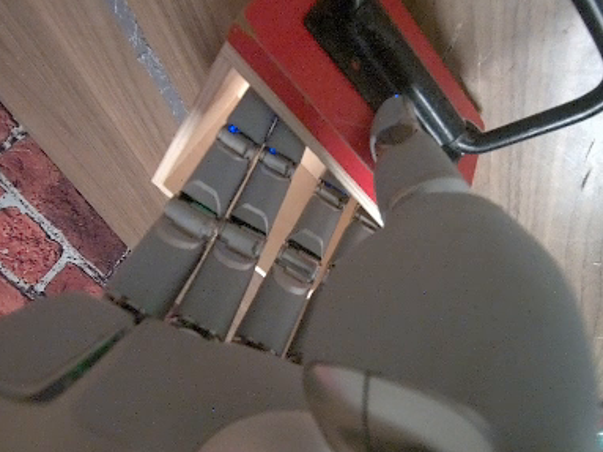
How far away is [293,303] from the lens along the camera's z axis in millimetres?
120

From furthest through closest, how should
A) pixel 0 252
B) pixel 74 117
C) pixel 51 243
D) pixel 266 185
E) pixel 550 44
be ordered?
pixel 51 243, pixel 0 252, pixel 74 117, pixel 550 44, pixel 266 185

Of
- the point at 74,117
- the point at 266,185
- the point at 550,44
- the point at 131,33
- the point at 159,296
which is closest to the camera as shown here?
the point at 159,296

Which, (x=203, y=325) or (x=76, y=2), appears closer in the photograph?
(x=203, y=325)

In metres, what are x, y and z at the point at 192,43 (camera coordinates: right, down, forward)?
(-0.074, -0.113, 0.247)

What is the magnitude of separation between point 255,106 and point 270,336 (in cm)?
7.5

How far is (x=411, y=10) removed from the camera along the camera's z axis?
0.18 m

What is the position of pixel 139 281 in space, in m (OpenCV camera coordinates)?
(-0.045, 0.014, 0.095)

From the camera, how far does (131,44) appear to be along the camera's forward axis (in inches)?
10.60

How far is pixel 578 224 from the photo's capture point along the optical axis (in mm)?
212

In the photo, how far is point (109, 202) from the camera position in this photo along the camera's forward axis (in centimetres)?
45.1

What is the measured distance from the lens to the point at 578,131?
0.596ft

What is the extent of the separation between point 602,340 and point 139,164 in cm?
43.3

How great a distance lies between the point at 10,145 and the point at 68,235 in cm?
11.4

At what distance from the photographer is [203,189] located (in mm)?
114

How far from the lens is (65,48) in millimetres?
300

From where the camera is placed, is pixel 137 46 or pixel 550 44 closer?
pixel 550 44

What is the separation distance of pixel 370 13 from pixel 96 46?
0.25 metres

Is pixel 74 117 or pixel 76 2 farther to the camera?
pixel 74 117

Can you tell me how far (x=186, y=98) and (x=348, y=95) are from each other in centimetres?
19.2

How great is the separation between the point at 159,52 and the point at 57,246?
319mm

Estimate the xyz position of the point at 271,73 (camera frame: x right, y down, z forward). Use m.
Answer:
(-0.010, -0.046, 0.121)

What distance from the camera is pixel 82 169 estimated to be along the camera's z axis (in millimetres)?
424
